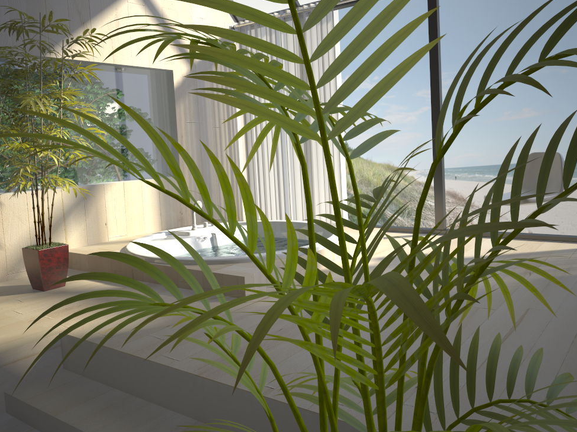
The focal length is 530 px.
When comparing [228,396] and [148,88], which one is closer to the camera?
[228,396]

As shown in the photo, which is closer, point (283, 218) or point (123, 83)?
point (123, 83)

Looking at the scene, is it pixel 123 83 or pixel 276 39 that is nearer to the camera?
pixel 123 83

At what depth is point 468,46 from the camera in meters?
13.4

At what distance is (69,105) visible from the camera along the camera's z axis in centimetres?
326

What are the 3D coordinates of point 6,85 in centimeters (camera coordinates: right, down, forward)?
(-158, -73, 288)

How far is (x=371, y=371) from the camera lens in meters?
0.54

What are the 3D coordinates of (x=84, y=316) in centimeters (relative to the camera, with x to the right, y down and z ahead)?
(-104, 51, 271)

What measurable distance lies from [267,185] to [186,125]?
103 centimetres

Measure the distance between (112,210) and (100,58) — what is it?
121 centimetres

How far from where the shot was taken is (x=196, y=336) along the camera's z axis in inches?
92.0

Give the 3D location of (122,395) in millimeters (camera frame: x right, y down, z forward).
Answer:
(-681, 736, 2198)

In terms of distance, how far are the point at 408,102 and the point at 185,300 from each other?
14.3 m

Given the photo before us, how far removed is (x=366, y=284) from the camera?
12.2 inches

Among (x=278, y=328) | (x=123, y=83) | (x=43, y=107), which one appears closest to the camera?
(x=278, y=328)

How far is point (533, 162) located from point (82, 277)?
3.66 metres

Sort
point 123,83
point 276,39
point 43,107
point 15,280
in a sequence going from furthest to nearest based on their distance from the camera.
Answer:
point 276,39
point 123,83
point 15,280
point 43,107

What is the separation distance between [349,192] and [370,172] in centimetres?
81

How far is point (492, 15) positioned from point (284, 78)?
14.5 metres

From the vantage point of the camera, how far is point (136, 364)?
2148mm

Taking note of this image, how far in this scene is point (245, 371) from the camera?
0.71m

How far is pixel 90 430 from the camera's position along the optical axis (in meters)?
1.94

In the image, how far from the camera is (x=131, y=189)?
4403mm
